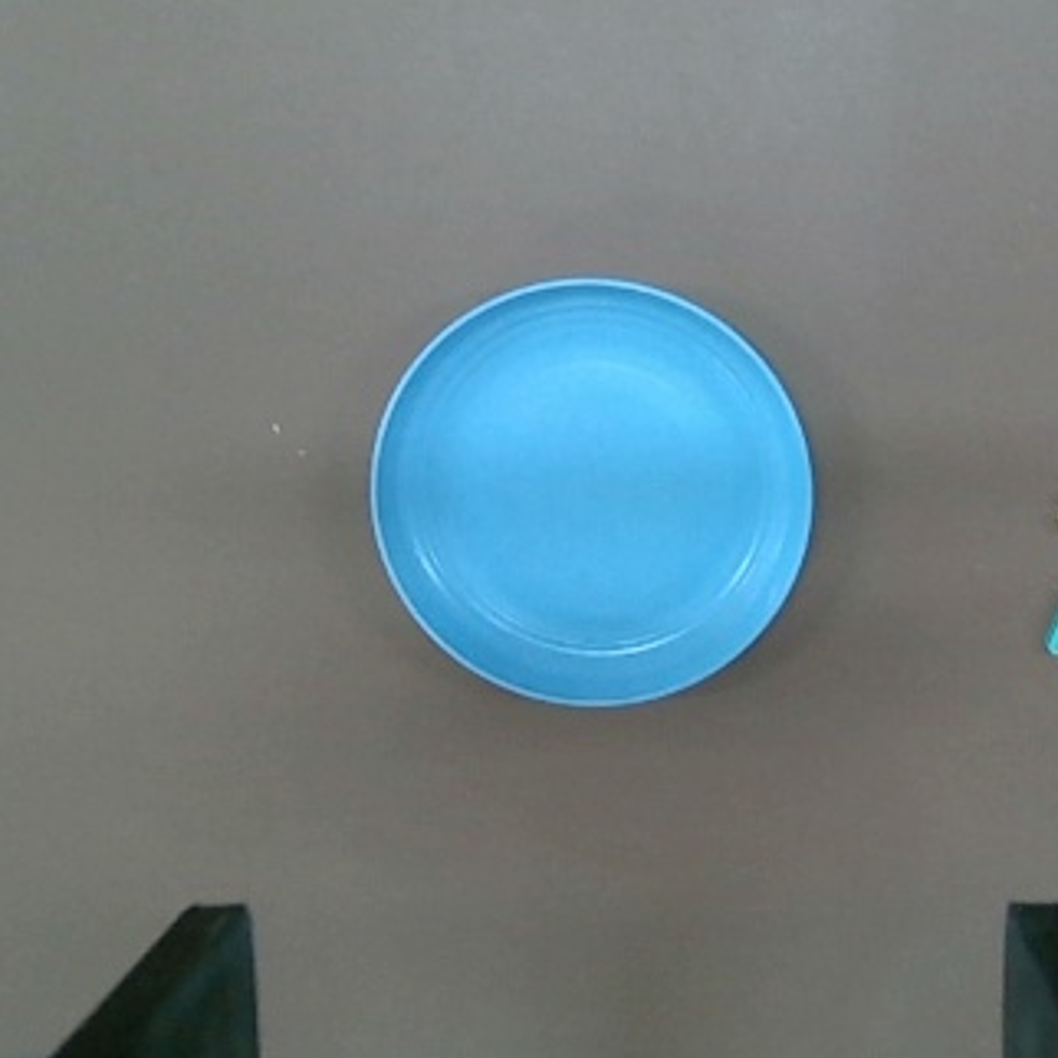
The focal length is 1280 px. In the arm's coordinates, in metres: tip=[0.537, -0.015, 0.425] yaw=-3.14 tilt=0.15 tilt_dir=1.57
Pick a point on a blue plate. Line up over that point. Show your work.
Blue plate: pixel (589, 451)
Spot straight below the gripper: (690, 370)
Error right in the image ~ -0.047 m
Error up in the image ~ -0.037 m
Image right, in the arm's axes = (cos(yaw), sin(yaw)) = (cos(-3.14), sin(-3.14)) = (-1.000, -0.002)
Image up, in the arm's axes = (-sin(yaw), cos(yaw)) = (0.002, -1.000)
Move = error right * image right + error up * image up = -0.047 * (-1.000, -0.002) + (-0.037) * (0.002, -1.000) = (0.047, 0.037) m
Goal = tip + move = (0.537, -0.015) + (0.047, 0.037) = (0.584, 0.022) m
Length of the move = sqrt(0.047**2 + 0.037**2) = 0.060 m
Already lined up (within 0.02 m)? 0.060 >= 0.02, so no
